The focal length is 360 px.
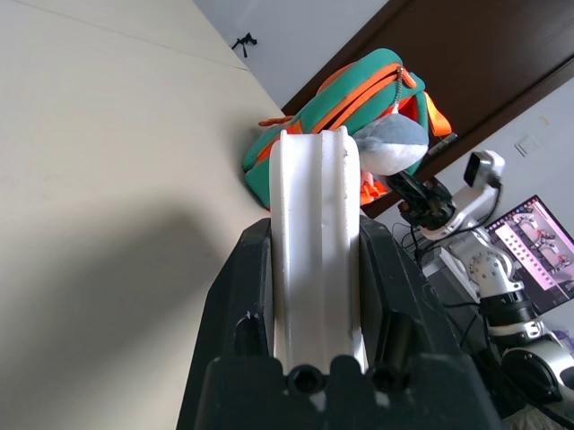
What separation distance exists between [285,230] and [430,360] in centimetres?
5.6

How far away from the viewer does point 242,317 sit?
7.7 centimetres

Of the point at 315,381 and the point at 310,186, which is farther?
the point at 310,186

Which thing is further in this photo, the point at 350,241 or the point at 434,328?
the point at 350,241

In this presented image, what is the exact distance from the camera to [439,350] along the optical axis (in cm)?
6.8

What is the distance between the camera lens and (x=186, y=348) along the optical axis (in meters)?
0.26

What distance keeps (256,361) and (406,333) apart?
3.4cm

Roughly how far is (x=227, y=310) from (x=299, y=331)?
0.125 feet

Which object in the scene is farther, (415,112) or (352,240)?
(415,112)

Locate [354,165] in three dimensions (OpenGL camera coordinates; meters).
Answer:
(0.020, 0.016, -0.110)

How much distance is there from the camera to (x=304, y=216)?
0.355ft

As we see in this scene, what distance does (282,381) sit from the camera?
6.1 centimetres

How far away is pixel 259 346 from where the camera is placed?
8.1 cm

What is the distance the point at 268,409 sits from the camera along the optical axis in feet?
0.18

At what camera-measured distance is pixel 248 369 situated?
6.2 cm

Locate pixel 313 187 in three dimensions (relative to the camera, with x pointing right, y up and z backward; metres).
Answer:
(0.008, 0.009, -0.108)

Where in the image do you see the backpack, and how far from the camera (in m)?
(306, 116), 0.458 m

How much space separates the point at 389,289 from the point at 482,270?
53.3 cm
